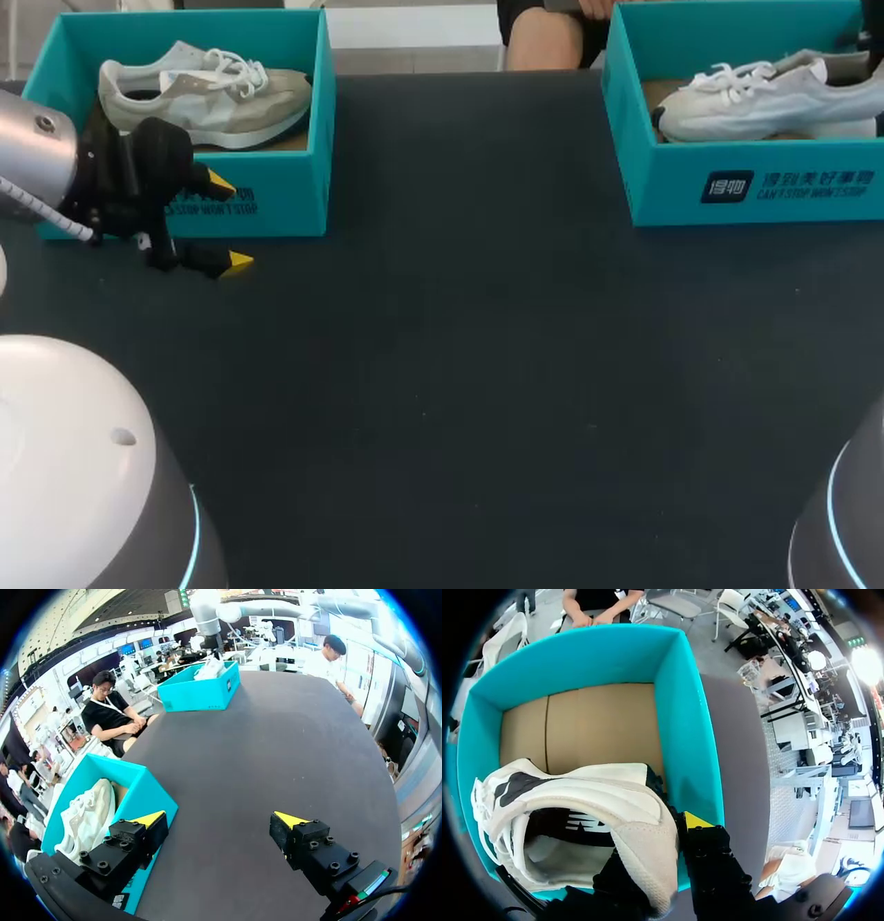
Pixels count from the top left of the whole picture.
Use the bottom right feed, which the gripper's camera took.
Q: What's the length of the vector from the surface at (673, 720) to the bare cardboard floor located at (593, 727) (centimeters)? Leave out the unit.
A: 13.4
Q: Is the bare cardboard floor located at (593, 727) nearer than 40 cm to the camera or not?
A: Yep.
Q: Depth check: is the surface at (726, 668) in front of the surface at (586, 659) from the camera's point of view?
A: Nope.
